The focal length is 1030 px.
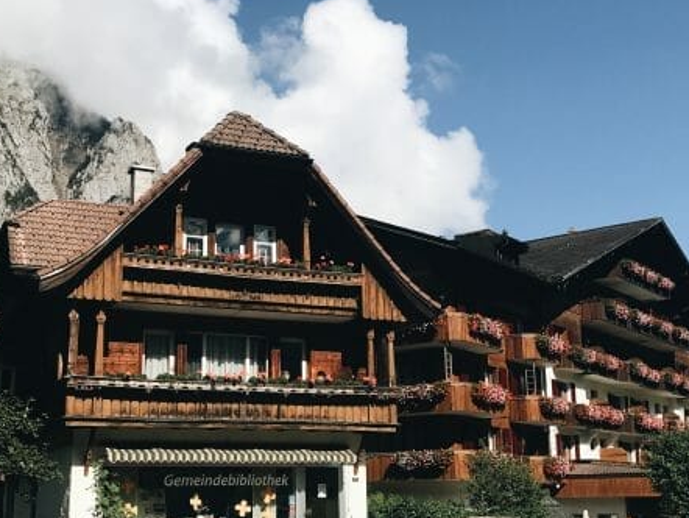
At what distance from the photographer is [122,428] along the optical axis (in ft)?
85.6

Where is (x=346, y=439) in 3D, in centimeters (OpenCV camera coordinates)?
(7, 512, 2919)

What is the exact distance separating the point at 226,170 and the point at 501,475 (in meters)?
13.6

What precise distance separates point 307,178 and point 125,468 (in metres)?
9.57

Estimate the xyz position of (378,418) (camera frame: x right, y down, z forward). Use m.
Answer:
(0.94, 4.47, 28.81)

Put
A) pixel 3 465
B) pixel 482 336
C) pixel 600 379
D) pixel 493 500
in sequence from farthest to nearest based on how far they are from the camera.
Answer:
pixel 600 379 → pixel 482 336 → pixel 493 500 → pixel 3 465

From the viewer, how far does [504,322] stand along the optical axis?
44.1 metres

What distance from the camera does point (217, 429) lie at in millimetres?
27196

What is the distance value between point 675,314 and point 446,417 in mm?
26892

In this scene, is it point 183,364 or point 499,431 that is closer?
point 183,364

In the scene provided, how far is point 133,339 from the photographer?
92.2 ft

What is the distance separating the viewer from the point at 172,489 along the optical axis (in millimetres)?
27208

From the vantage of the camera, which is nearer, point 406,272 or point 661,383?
point 406,272

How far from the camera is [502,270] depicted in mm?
43444

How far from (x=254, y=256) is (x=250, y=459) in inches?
233

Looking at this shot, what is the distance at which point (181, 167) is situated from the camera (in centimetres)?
2774

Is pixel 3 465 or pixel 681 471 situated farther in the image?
pixel 681 471

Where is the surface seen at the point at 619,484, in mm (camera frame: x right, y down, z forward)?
(11574, 9494, 43669)

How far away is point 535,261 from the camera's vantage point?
50547 millimetres

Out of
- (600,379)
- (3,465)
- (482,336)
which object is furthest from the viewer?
(600,379)

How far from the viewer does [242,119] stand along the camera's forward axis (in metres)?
29.6

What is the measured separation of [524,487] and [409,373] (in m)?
8.26

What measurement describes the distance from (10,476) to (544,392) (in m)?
23.1
